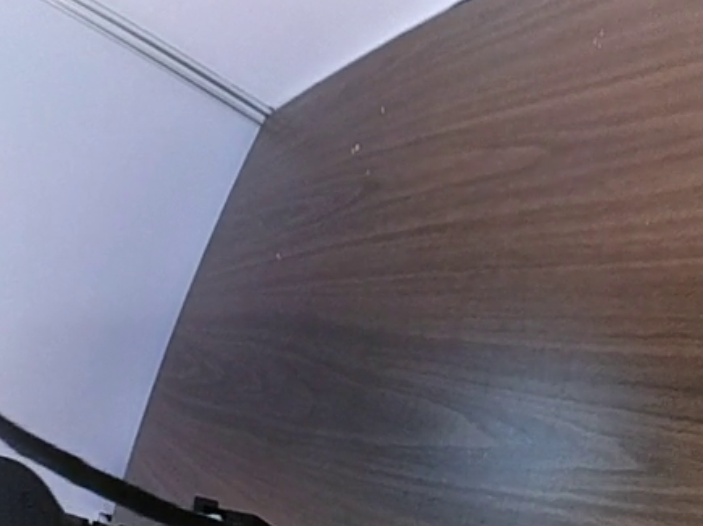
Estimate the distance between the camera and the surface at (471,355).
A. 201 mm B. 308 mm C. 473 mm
B
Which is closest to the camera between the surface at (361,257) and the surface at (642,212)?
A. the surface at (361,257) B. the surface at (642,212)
B
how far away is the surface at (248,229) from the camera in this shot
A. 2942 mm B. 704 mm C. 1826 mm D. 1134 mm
B
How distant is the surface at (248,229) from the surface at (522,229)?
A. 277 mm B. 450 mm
B
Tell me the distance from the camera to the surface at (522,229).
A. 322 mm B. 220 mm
A
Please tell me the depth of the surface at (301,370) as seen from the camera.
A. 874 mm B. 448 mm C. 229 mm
B
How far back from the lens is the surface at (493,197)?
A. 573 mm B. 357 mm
B
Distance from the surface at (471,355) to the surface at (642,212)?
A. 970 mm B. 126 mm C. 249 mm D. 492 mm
B
